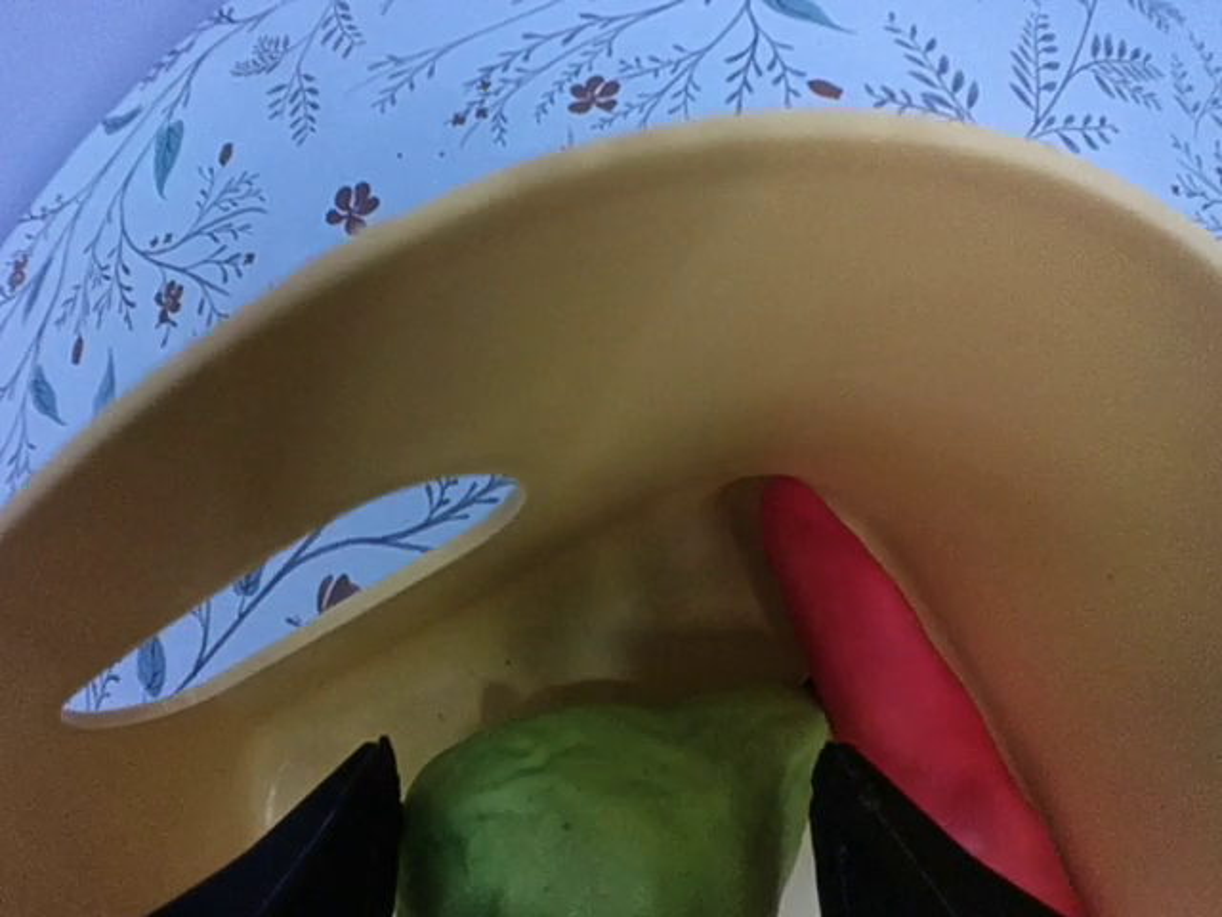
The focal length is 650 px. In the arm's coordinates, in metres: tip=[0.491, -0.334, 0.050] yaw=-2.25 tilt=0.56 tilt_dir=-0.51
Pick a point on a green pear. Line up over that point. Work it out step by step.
Green pear: pixel (579, 810)
Going straight down, the gripper lands at: (607, 780)
Gap right in the image ≈ -0.001 m
Gap up in the image ≈ 0.002 m
Image right, in the arm's axes = (cos(yaw), sin(yaw)) = (cos(-2.25), sin(-2.25)) = (-0.628, -0.778)
Image up, in the arm's axes = (-sin(yaw), cos(yaw)) = (0.778, -0.628)
Move = gap right × image right + gap up × image up = -0.001 × (-0.628, -0.778) + 0.002 × (0.778, -0.628) = (0.002, 0.000) m
New position = tip + move = (0.491, -0.334) + (0.002, 0.000) = (0.493, -0.334) m
Length of the move = √(0.002² + 0.000²) = 0.002 m
Lined up before moving (within 0.02 m)? 0.002 < 0.02, so yes
